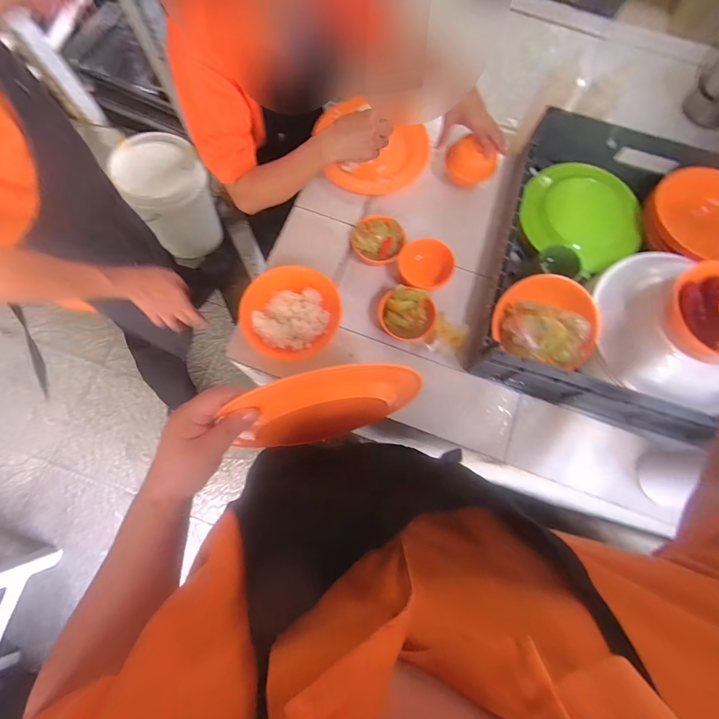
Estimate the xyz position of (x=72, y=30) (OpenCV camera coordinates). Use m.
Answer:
(-1.192, -1.366, 1.472)

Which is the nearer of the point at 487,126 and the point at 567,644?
the point at 567,644

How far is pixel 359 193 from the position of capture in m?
0.758

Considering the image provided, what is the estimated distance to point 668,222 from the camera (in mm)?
796

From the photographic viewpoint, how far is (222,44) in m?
0.563

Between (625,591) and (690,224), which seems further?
(690,224)

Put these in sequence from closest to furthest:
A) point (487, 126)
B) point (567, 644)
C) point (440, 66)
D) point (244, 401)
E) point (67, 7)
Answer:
point (567, 644) < point (244, 401) < point (487, 126) < point (440, 66) < point (67, 7)

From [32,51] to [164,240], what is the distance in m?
0.654

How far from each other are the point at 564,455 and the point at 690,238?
0.568m

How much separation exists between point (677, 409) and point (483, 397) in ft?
0.942

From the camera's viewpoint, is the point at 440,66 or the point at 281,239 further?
the point at 440,66

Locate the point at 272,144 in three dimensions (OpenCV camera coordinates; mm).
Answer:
(-186, -457, 754)

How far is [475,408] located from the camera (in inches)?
25.89

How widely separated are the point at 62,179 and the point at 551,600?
2.781 feet

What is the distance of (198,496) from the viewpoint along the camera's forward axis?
135.1 cm

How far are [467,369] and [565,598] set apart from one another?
0.475 meters

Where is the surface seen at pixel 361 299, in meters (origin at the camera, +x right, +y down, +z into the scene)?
(0.004, -0.127, 0.748)

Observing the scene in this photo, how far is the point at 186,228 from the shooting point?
141.5cm

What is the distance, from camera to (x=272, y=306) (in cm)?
63.9

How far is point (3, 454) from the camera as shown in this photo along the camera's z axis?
1391 mm

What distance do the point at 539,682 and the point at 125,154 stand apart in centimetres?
167.6

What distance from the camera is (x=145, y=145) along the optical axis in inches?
50.67

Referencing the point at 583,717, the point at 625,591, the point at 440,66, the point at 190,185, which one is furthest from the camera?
the point at 190,185
